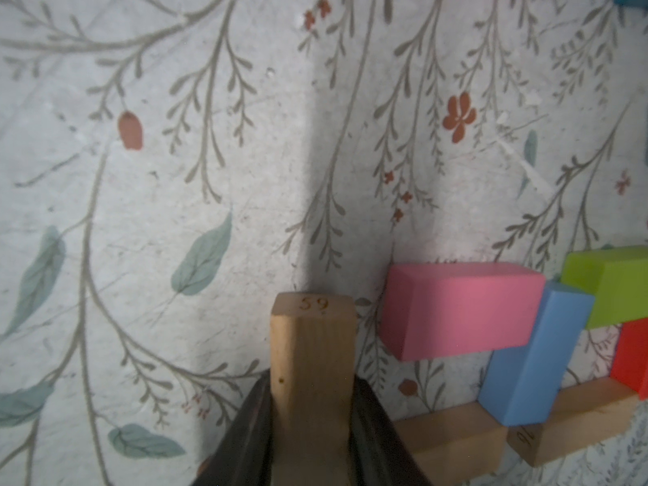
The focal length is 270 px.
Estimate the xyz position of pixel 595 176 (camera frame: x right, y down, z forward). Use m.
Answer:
(0.121, -0.028, 0.125)

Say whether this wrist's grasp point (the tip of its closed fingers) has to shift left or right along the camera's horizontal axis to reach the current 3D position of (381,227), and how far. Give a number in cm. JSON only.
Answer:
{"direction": "right", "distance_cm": 2.3}

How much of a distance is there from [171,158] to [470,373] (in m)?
0.15

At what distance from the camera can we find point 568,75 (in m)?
0.11

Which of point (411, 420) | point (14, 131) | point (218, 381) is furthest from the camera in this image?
point (411, 420)

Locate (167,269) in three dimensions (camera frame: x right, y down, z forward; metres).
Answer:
(-0.045, 0.007, 0.076)

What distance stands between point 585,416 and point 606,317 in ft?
0.18

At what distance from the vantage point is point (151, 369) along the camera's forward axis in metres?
0.08

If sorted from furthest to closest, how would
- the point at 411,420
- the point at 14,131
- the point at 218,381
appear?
1. the point at 411,420
2. the point at 218,381
3. the point at 14,131

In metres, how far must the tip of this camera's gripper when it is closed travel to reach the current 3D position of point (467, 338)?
0.06

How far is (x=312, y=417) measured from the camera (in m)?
0.08

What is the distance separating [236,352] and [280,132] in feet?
0.22

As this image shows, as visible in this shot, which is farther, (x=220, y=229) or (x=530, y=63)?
(x=530, y=63)

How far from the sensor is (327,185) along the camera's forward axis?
0.280 ft

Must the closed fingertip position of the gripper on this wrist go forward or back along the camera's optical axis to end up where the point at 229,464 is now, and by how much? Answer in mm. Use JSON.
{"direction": "back", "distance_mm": 36}

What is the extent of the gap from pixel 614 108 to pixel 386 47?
0.11 m

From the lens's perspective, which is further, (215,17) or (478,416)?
(478,416)

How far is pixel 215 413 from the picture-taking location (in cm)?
9.2

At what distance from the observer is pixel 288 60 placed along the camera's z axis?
73mm

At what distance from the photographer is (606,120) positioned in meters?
0.12

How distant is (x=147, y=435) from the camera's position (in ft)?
0.28

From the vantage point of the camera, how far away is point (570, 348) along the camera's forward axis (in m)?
0.12

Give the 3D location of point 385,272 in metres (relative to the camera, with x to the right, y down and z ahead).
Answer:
(0.022, 0.010, 0.101)

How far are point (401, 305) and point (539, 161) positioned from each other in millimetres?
81

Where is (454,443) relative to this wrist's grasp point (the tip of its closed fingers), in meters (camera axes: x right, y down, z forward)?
(0.057, 0.029, 0.021)

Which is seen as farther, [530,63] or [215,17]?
[530,63]

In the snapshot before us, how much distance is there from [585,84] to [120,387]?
0.19m
